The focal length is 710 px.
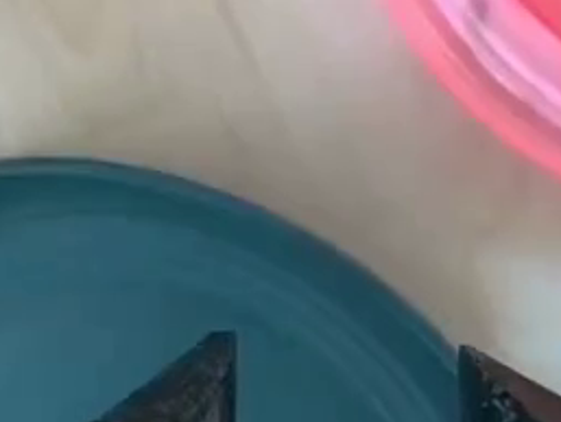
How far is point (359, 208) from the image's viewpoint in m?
0.141

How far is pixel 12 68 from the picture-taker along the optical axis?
15.1 cm

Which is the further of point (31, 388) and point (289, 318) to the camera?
point (31, 388)

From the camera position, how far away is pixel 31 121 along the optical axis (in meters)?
0.153

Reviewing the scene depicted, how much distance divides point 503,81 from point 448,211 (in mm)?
26

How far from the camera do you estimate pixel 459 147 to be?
0.440ft

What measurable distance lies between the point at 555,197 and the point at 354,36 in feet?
0.158

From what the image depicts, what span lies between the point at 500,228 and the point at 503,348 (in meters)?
0.025

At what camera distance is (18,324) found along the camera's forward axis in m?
0.163

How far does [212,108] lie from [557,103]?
0.065m

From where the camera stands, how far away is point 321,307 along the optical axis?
5.64 inches

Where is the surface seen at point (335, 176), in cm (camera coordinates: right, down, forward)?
(1.1, -0.7, 14.1)

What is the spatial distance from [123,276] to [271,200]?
0.037 metres

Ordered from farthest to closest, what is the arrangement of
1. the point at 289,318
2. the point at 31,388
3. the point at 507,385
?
the point at 31,388
the point at 289,318
the point at 507,385

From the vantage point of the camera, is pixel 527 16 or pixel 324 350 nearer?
pixel 527 16

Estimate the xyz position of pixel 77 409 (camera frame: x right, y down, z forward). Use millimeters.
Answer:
(-48, 47, 164)

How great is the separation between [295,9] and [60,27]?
0.164 ft

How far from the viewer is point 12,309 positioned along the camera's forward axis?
6.36 inches

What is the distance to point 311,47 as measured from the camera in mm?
135

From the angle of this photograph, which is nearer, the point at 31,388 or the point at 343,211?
the point at 343,211

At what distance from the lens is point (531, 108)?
0.422 feet

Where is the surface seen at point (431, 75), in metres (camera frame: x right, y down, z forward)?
(0.028, -0.025, 0.132)

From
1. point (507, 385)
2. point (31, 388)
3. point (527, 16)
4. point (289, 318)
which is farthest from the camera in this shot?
point (31, 388)
